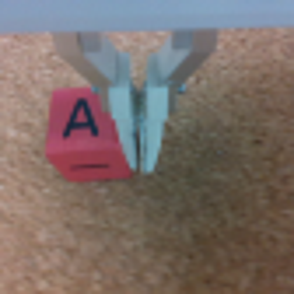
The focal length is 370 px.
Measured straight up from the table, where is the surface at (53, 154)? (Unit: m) 0.041
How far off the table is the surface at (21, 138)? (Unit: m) 0.000
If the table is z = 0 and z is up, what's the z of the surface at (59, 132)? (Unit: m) 0.042
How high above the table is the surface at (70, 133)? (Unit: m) 0.040
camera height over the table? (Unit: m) 0.175
